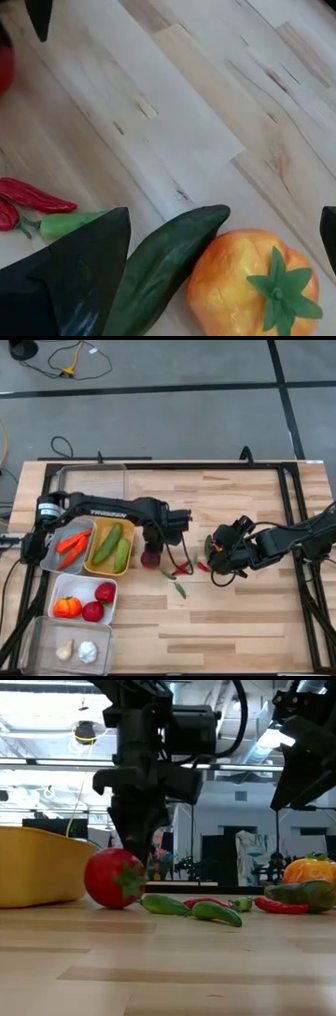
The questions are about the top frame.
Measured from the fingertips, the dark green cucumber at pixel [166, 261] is 10.4 centimeters away.
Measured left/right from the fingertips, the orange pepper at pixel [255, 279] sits 2.0 centimeters right.
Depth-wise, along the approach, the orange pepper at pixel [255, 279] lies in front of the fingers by 3.8 centimeters.
